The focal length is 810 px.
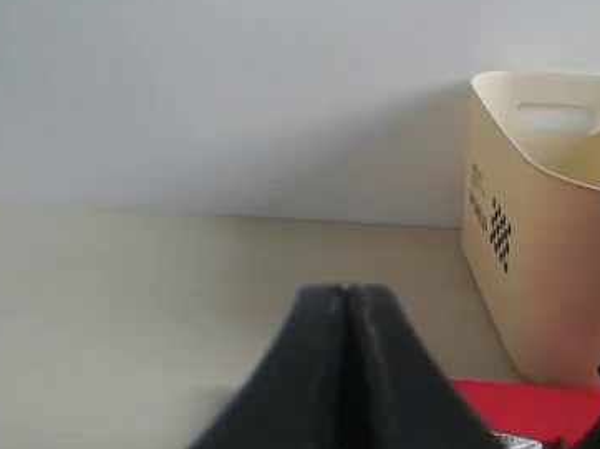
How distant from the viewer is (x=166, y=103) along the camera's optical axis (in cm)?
63.4

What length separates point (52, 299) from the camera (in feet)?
1.852

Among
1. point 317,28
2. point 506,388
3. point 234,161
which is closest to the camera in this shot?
point 506,388

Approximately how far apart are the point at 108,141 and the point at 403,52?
24.3 cm

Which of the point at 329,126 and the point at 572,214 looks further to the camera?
the point at 329,126

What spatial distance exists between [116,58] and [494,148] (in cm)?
29.1

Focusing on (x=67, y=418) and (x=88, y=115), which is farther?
(x=88, y=115)

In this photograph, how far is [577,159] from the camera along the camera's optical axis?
666 millimetres

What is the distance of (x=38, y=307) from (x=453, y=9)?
35.7 centimetres

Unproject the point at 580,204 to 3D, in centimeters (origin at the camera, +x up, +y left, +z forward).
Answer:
(1.0, -14.9, 42.9)

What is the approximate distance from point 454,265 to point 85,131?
0.306 meters

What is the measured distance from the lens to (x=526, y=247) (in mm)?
483

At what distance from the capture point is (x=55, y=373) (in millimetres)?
493

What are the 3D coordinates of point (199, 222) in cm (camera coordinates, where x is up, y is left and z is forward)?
(0.2, 8.1, 67.3)

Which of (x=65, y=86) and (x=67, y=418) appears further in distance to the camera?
(x=65, y=86)

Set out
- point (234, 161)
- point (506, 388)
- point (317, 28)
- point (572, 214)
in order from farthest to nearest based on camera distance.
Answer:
1. point (234, 161)
2. point (317, 28)
3. point (506, 388)
4. point (572, 214)

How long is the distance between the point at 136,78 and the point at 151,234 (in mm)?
122

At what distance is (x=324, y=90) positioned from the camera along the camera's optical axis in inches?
24.67

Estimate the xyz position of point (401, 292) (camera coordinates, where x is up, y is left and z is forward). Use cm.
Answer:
(-4.8, -7.3, 59.0)

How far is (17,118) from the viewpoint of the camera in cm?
64.3

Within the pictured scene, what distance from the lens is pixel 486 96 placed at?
602mm

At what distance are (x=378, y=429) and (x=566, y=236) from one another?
15.33 inches

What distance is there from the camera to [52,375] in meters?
0.493
